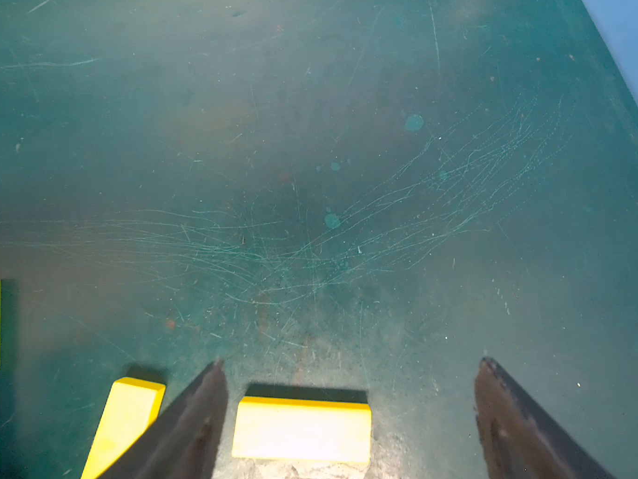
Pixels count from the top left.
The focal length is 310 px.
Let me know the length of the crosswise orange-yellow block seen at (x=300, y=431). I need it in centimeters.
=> 9.3cm
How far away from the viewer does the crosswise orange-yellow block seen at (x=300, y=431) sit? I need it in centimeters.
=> 21.4cm
